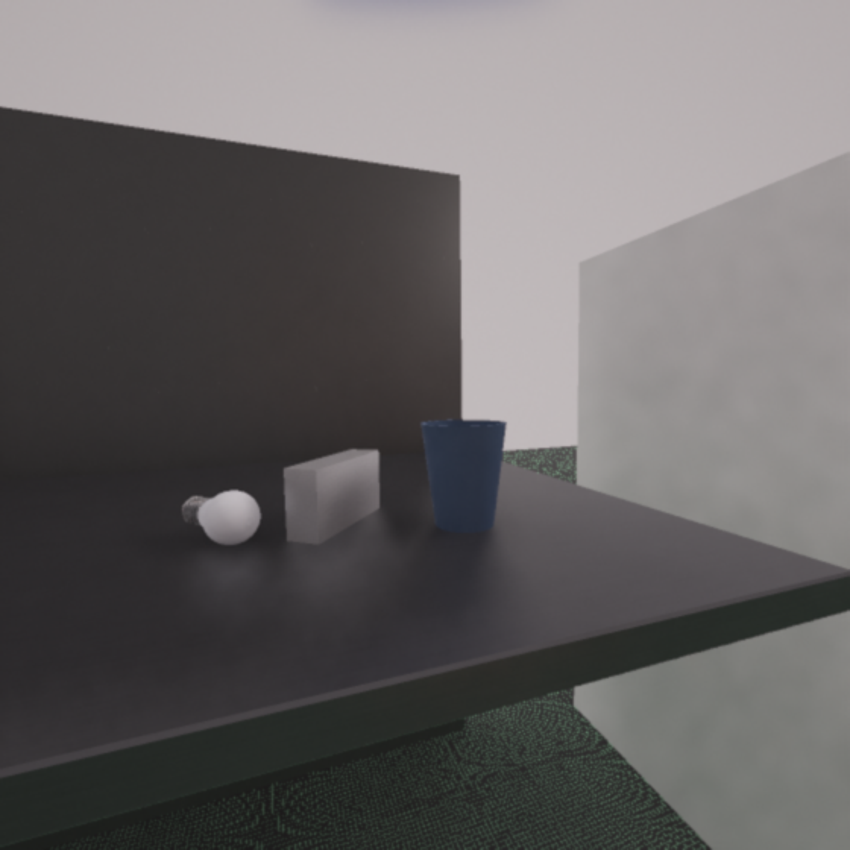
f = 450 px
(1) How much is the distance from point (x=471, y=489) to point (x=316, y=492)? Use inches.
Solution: 5.4 inches
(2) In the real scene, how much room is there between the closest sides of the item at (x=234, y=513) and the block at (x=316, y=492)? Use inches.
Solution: 0.9 inches
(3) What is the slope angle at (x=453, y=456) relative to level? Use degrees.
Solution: 83°
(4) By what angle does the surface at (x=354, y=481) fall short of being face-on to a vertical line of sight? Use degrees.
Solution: 90°
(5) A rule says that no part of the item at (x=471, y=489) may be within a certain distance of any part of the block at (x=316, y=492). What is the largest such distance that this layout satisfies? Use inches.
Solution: 2.7 inches
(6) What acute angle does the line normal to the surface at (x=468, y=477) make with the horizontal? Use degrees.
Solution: 7°
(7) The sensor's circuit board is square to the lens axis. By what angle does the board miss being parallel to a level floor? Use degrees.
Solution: 85°
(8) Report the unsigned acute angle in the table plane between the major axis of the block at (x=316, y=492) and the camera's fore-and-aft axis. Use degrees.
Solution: 20°
